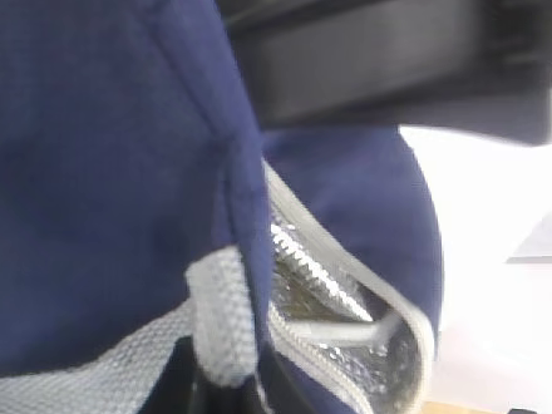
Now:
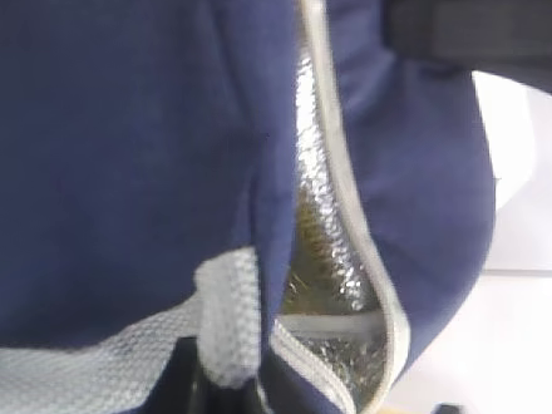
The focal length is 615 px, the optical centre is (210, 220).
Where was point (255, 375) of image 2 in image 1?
on the gripper
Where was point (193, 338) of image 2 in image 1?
moved
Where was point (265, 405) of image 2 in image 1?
on the gripper
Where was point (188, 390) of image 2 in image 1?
on the gripper
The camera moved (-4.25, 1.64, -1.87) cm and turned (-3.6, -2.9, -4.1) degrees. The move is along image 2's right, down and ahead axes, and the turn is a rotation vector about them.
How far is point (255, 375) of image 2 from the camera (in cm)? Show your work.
Same point in image 1: it moves with the camera, so can't triangulate
Estimated depth ~ 9.8 cm
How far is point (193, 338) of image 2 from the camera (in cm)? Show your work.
Same point in image 1: it moved, so can't triangulate
Estimated depth ~ 11.6 cm
